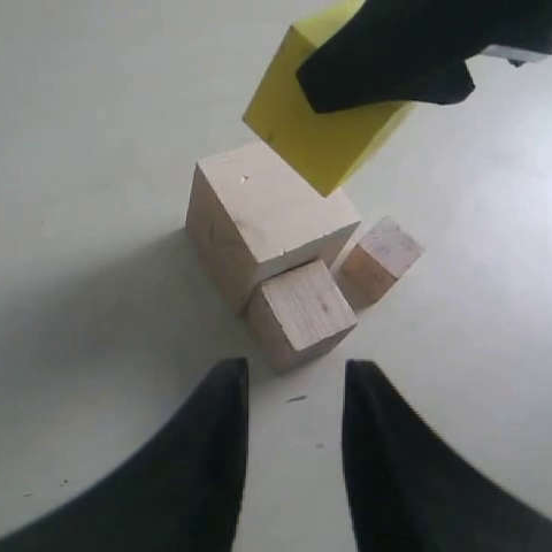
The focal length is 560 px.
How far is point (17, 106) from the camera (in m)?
0.438
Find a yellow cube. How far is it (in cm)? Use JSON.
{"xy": [326, 146], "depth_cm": 23.5}
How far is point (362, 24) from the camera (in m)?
0.185
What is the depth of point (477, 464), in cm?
39.2
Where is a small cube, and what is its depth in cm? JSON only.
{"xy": [300, 315], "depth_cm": 35.8}
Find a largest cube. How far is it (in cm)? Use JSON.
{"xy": [259, 223], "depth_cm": 34.6}
